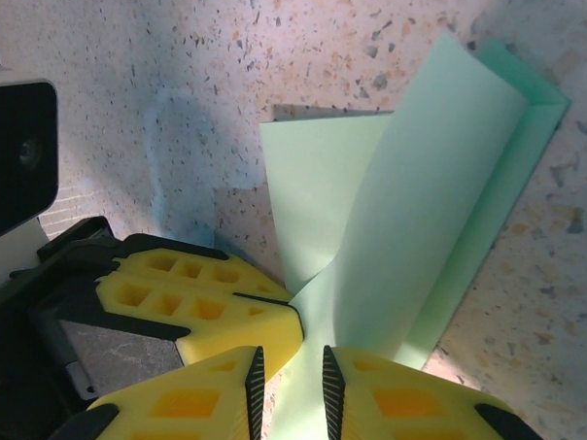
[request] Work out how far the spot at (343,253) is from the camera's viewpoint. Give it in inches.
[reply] ~4.1 in.
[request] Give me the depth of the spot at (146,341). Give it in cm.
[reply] ~10.0 cm.
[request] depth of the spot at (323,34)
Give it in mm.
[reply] ~95 mm.
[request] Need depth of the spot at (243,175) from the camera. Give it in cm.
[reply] ~13.6 cm.
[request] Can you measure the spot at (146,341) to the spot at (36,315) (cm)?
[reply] ~3.5 cm.
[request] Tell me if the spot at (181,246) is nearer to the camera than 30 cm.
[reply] Yes.
